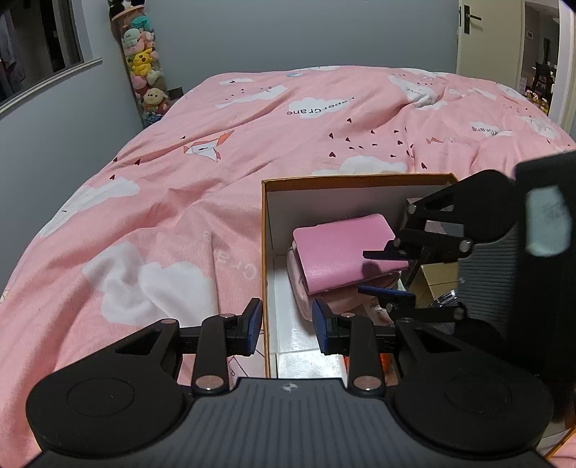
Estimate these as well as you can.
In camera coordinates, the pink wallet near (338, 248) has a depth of 10.1in.
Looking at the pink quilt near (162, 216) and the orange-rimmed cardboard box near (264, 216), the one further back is the pink quilt.
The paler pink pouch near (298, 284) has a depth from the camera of 10.2in.
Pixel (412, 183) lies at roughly 10.5in from the camera.
